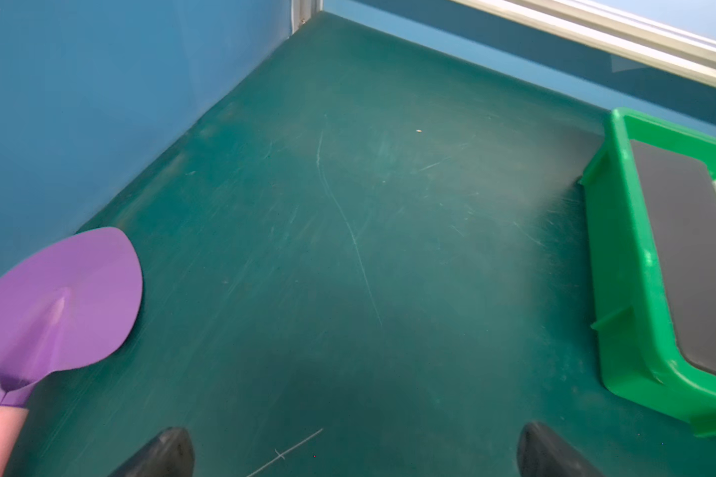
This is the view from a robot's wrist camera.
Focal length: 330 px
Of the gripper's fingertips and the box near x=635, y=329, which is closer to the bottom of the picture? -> The gripper's fingertips are closer to the bottom edge than the box near x=635, y=329.
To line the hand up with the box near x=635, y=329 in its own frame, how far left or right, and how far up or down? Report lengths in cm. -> The sideways and vertical offset from the gripper's axis to the box near x=635, y=329 is 15.9 centimeters to the right and 4.6 centimeters down.
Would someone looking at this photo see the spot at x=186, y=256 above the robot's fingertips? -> Yes.
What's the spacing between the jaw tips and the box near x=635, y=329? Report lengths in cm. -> The fingertips are 18.6 centimeters from the box near x=635, y=329.
